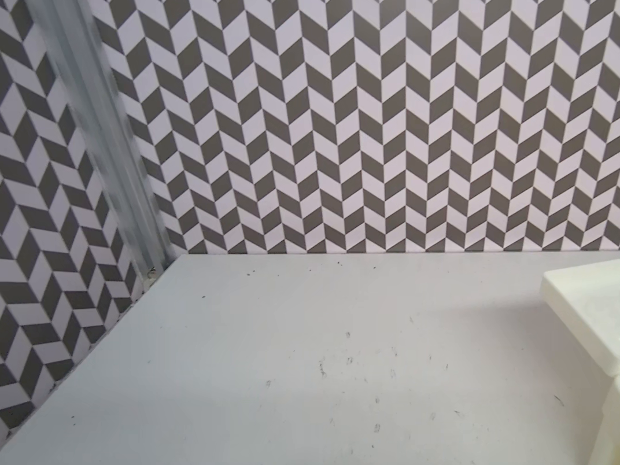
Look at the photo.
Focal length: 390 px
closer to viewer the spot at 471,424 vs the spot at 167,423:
The spot at 471,424.
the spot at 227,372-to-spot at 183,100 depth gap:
12.5 cm.
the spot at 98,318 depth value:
45.0 cm.
